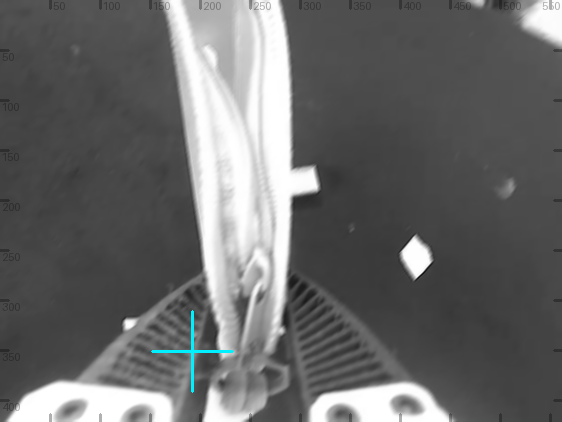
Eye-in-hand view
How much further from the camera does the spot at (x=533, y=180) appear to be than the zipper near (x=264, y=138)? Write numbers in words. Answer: Two hundred sixty-two millimetres.
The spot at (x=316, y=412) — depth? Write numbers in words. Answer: Seventy-six millimetres.
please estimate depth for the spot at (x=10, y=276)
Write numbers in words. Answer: Two hundred ninety-three millimetres.
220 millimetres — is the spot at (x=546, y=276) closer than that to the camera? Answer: No.
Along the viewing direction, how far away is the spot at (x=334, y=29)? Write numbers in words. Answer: Three hundred seventy-four millimetres.
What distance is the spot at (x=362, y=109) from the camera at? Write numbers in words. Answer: Three hundred sixty-two millimetres.
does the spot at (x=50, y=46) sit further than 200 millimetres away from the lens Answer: Yes.
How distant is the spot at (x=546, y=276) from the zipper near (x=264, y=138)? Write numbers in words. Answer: Three hundred forty-three millimetres.
